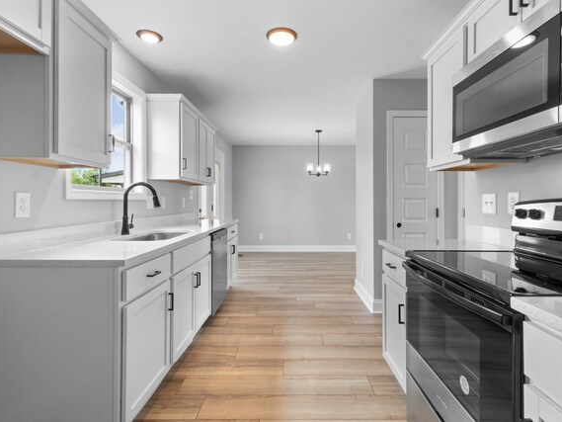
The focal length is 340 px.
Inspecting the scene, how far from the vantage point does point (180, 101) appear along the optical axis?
328 centimetres

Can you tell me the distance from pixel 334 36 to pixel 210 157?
2273 millimetres

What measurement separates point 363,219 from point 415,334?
2.61m

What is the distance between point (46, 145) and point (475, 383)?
6.21 ft

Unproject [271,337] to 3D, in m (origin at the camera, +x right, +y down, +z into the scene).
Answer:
(-0.08, 1.07, 2.86)

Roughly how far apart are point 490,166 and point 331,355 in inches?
66.1

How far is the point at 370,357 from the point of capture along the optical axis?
245 centimetres

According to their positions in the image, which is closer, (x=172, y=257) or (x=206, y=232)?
(x=172, y=257)

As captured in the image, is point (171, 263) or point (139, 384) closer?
point (139, 384)

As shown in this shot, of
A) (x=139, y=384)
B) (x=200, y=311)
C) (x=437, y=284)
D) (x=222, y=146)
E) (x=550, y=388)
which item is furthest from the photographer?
(x=222, y=146)

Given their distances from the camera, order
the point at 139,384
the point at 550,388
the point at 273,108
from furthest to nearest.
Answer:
the point at 273,108 > the point at 139,384 > the point at 550,388

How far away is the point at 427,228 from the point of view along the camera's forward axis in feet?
12.0

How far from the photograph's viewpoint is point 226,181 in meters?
7.18

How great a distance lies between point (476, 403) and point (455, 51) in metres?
1.69

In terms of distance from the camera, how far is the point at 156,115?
3.28 meters

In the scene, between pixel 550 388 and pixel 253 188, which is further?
pixel 253 188

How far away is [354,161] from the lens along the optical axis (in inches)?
307

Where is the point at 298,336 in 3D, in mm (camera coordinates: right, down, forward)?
(154, 1070, 2867)

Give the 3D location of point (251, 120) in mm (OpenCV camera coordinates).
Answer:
(-475, -1476, 5499)

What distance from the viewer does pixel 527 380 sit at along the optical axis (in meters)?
0.79

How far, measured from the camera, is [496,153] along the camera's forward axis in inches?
58.8

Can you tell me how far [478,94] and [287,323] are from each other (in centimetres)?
248

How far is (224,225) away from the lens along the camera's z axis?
3.67m
